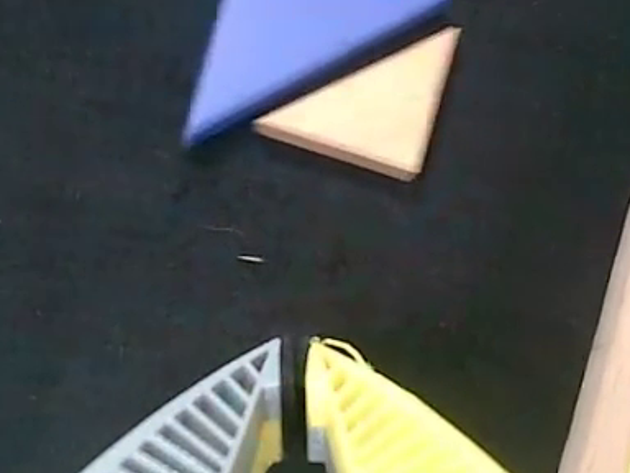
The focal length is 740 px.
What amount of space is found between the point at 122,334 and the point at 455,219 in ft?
0.249

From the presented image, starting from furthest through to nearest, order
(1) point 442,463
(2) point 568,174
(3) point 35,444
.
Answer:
(2) point 568,174 > (3) point 35,444 > (1) point 442,463

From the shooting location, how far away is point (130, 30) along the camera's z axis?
0.545 feet

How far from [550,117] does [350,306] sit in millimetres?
65

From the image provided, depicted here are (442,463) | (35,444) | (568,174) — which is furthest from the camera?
(568,174)

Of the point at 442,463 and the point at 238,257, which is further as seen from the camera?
the point at 238,257

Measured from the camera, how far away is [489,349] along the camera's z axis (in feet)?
0.530

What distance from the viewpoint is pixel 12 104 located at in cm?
16.1

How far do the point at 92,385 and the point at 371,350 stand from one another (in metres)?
0.058

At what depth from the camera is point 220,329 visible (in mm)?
157

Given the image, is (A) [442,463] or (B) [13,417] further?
(B) [13,417]

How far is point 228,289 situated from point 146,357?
22 millimetres

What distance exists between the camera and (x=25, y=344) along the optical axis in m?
0.152

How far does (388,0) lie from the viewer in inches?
6.59

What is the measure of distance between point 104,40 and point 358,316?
82mm

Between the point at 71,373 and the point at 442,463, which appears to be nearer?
the point at 442,463

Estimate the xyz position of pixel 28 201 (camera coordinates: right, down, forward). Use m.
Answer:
(-0.060, -0.007, 0.157)

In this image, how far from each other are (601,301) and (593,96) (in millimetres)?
48

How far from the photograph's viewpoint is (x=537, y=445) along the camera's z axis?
15.9 cm

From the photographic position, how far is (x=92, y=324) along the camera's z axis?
15.4 centimetres

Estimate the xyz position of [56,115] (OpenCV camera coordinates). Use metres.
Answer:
(-0.055, -0.026, 0.161)

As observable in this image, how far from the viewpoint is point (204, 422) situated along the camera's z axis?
0.349 feet

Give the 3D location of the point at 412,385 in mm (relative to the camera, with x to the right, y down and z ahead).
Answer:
(21, 32, 159)
